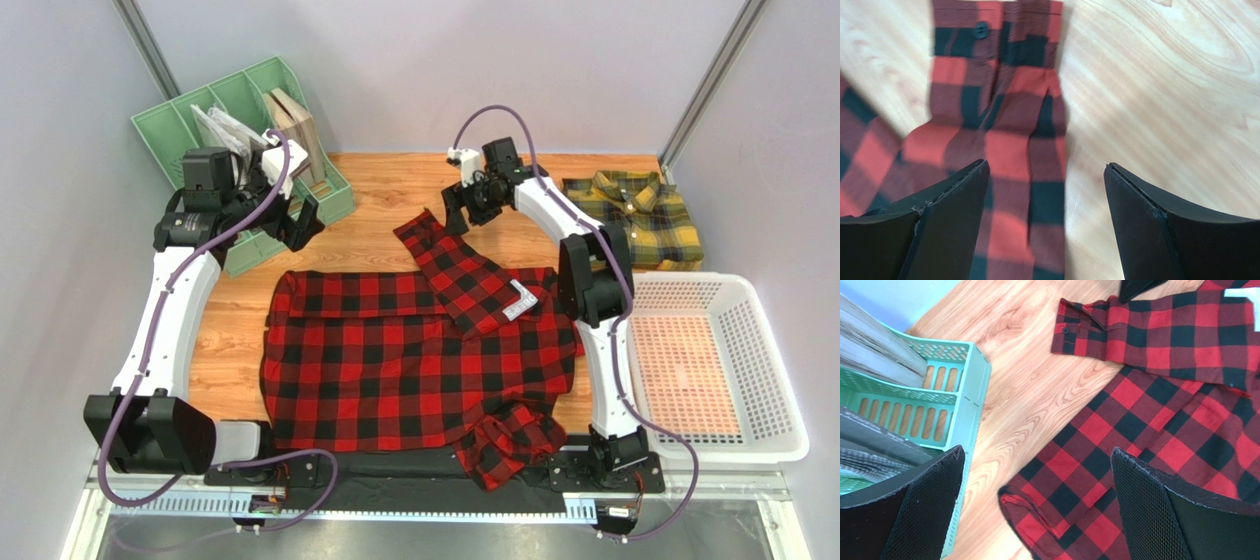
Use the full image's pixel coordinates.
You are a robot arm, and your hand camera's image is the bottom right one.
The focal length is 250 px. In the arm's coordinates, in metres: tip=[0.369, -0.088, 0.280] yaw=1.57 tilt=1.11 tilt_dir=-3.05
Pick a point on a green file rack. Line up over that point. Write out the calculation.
Green file rack: pixel (969, 391)
Where the gripper would land: (1064, 472)
Offset right in the picture ≈ -0.141 m
Offset up in the picture ≈ 0.118 m
Picture right, in the arm's axes = (cos(yaw), sin(yaw)) = (cos(1.57), sin(1.57)) = (0.001, 1.000)
Picture up, in the arm's axes = (-sin(yaw), cos(yaw)) = (-1.000, 0.001)
Move = offset right × picture right + offset up × picture up = -0.141 × (0.001, 1.000) + 0.118 × (-1.000, 0.001) = (-0.118, -0.141) m
Target = tip + move = (0.369, -0.088) + (-0.118, -0.141) = (0.251, -0.229) m
Length of the move = √((-0.118)² + (-0.141)²) = 0.184 m
Lined up before moving (within 0.02 m)? 0.184 ≥ 0.02, so no
